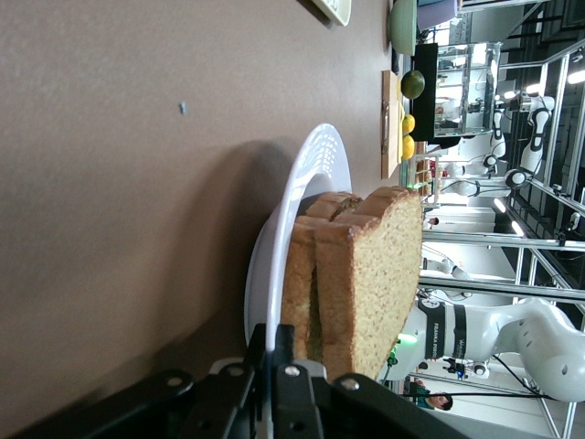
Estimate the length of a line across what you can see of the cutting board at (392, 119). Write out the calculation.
True span ≈ 24.0 cm
Edge pixels: (392, 72), (392, 173)
Span in the image = 173 - 72 = 101 px
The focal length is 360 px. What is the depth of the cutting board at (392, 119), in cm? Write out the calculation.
Depth = focal length · true span / span in the image = 360 · 24.0 / 101 = 85.5 cm
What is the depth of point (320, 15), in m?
0.316
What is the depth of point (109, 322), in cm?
11.3
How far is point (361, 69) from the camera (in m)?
0.520
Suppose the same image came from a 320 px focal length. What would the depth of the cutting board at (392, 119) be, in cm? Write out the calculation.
Depth = focal length · true span / span in the image = 320 · 24.0 / 101 = 76.0 cm
